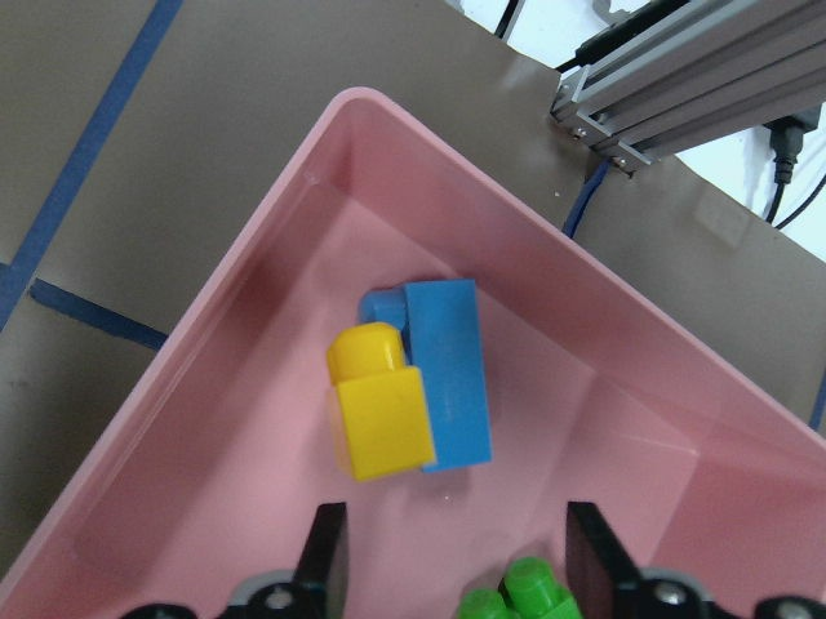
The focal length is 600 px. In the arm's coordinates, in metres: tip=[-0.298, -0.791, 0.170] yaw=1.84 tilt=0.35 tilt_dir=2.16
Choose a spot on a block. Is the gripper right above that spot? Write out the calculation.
Block: pixel (380, 406)
Where the gripper would land: (369, 447)
Offset right in the picture: about 0.005 m
Offset up in the picture: about 0.016 m
Picture right, in the arm's axes = (cos(yaw), sin(yaw)) = (cos(1.84), sin(1.84)) = (-0.266, 0.964)
Picture up, in the arm's axes = (-sin(yaw), cos(yaw)) = (-0.964, -0.266)
Move = offset right * picture right + offset up * picture up = 0.005 * (-0.266, 0.964) + 0.016 * (-0.964, -0.266) = (-0.017, 0.001) m
New position = tip + move = (-0.298, -0.791) + (-0.017, 0.001) = (-0.315, -0.790) m
Distance to move = sqrt((-0.017)^2 + 0.001^2) = 0.017 m
Lined up (within 0.02 m)? 0.017 < 0.02, so yes
